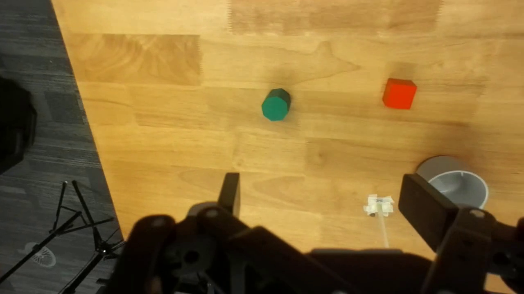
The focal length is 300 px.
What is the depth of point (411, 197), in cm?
14.9
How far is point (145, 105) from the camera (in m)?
0.509
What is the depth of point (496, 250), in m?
0.112
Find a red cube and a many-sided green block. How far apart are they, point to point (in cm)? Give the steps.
Red cube: at (401, 88), depth: about 39.6 cm
Many-sided green block: at (277, 102), depth: about 42.5 cm
Offset across the image: about 16.3 cm
Depth offset = 42.5 - 39.6 = 2.9 cm
Straight-line distance = sqrt(offset across the image^2 + depth offset^2) = sqrt(16.3^2 + 2.9^2) = 16.6 cm
